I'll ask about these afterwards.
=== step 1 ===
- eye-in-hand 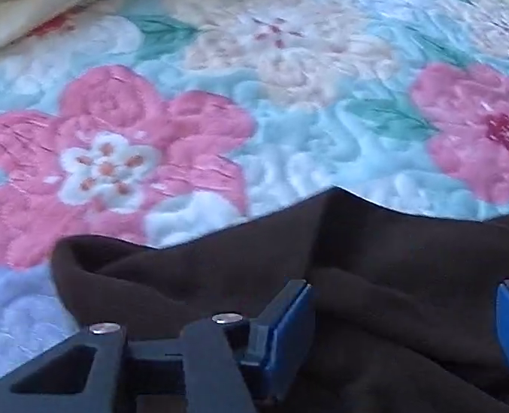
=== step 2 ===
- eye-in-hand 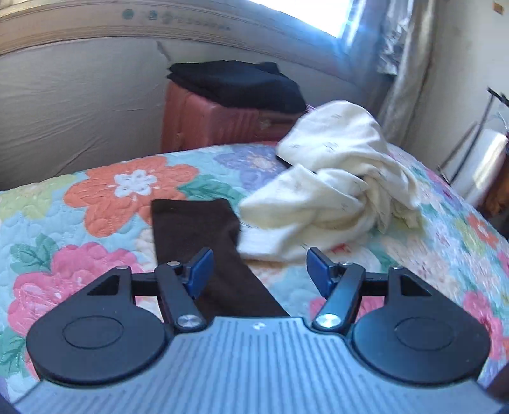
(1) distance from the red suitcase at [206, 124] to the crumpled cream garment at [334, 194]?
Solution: 283 mm
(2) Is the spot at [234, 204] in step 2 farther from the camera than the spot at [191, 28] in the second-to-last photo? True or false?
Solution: False
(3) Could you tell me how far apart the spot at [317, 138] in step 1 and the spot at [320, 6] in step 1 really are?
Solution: 161 mm
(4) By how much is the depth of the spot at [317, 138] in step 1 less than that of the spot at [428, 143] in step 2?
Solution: 825 mm
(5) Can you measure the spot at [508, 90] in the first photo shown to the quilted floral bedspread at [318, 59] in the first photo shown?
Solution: 168 mm
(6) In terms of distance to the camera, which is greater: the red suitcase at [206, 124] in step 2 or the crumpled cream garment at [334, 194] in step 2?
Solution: The red suitcase
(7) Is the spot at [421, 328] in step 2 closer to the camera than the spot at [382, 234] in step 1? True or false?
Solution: True
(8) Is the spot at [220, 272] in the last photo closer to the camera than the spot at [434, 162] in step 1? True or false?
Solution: True
